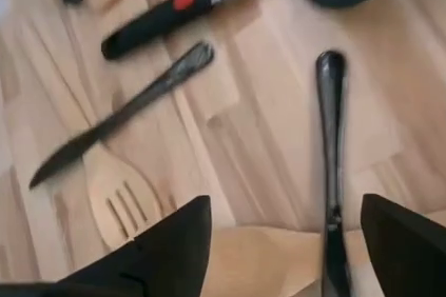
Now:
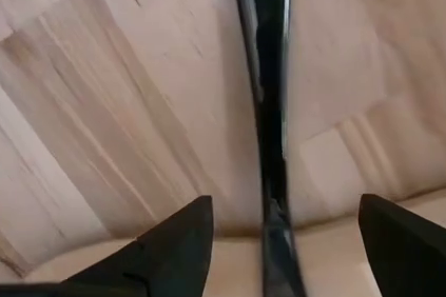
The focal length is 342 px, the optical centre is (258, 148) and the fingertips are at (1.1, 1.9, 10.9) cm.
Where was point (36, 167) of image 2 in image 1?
[208, 186]
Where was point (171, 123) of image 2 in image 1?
[281, 165]
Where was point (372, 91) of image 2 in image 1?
[394, 146]
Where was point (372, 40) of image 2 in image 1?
[393, 121]
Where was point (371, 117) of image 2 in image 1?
[394, 161]
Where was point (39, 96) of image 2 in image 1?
[218, 147]
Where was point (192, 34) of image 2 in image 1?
[297, 120]
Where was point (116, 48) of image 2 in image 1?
[259, 124]
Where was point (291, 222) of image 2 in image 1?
[342, 223]
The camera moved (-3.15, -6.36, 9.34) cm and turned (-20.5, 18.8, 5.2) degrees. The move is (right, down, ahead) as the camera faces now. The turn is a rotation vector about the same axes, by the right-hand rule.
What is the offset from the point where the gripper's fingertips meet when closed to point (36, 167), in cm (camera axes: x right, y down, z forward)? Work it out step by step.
In image 1: (208, 186)
Lens distortion: small
Corrected for the turn = (208, 186) rotated by (20.5, -18.8, -5.2) degrees = (77, 69)
Disparity in y = 69 − 167 = -98 px
Pixels from centre = 69 − 148 = -79 px
Depth = (focal length × move down − pixels from centre × move ahead) / disparity = (342 × (-6.36) − (-79) × 9.34) / (-98) = (-2175.12 − (-737.86)) / (-98) = -1437.26 / (-98) = 14.7 cm
Right of the camera ≈ -9.7 cm
Down from the camera ≈ 0.9 cm
From the fingertips = (right, down, depth) − fingertips = (-9.7, 0.9, 14.7) − (1.1, 1.9, 10.9) = (-10.8, -1.0, 3.8) cm
Between the fingers? no
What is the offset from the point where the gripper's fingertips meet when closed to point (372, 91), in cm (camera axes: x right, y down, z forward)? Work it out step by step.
In image 1: (394, 146)
Lens distortion: small
Corrected for the turn = (394, 146) rotated by (20.5, -18.8, -5.2) degrees = (273, 14)
Disparity in x = 273 − 372 = -99 px
Pixels from centre = 273 − 258 = 15 px
Depth = (focal length × move right − pixels from centre × move ahead) / disparity = (342 × (-3.15) − 15 × 9.34) / (-99) = (-1077.3 − 140.1) / (-99) = -1217.4 / (-99) = 12.3 cm
Right of the camera = (x − centre x) × depth / focal length = (372 − 258) × 12.3 / 342 = 4.1 cm
Down from the camera = (y − centre y) × depth / focal length = (91 − 148) × 12.3 / 342 = -2.1 cm
From the fingertips = (right, down, depth) − fingertips = (4.1, -2.1, 12.3) − (1.1, 1.9, 10.9) = (3.0, -4.0, 1.4) cm
Between the fingers? no
